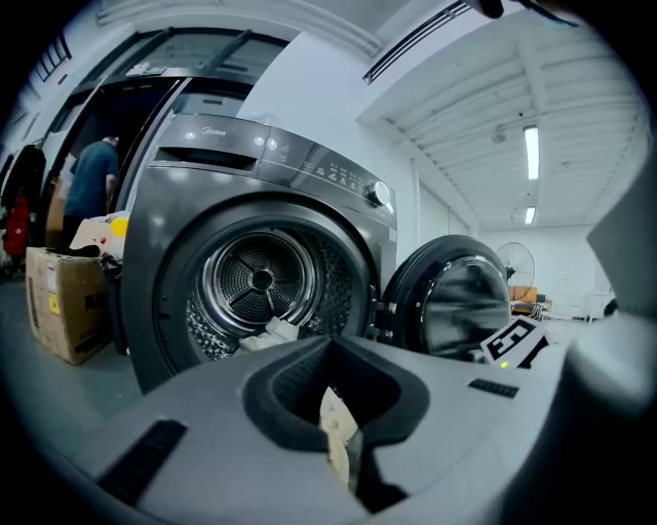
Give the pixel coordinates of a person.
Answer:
(92,180)

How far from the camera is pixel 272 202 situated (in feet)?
0.81

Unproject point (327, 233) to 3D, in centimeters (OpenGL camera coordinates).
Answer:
(-0.1, 5.7, -30.8)

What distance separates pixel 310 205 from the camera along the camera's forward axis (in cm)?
27.8

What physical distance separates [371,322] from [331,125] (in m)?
1.82

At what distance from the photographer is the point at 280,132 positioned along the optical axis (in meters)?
0.24

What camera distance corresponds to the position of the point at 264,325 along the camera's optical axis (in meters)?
0.67

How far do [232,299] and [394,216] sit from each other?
0.70m

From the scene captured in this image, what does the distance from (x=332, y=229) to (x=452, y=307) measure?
0.34 meters

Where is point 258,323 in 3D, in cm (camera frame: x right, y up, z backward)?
(-32.7, -29.1, -65.7)

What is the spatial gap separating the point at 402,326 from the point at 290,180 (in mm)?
384

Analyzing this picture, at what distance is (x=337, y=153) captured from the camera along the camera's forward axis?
0.987ft

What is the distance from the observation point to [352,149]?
141.9 cm

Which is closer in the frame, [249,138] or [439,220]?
[249,138]

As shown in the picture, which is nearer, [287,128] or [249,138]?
[249,138]

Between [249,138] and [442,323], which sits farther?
[442,323]

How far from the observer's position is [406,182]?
1868 mm

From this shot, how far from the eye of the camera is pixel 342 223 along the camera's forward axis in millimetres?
316
